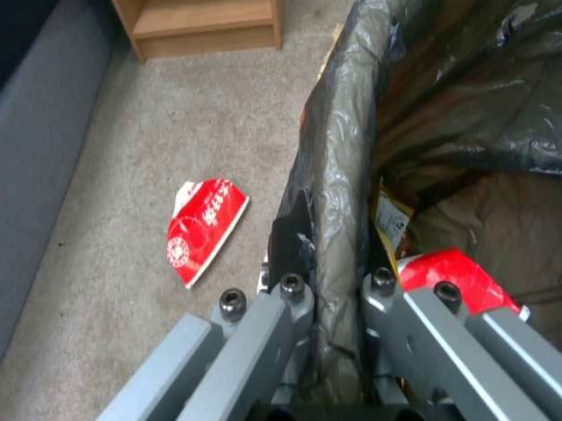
* **distance from camera to pixel [89, 112]:** 739 mm
* **distance from camera to pixel [321, 205]:** 99 mm
* **distance from camera to pixel [273, 176]:** 607 mm
* **distance from camera to pixel [428, 108]:** 203 mm
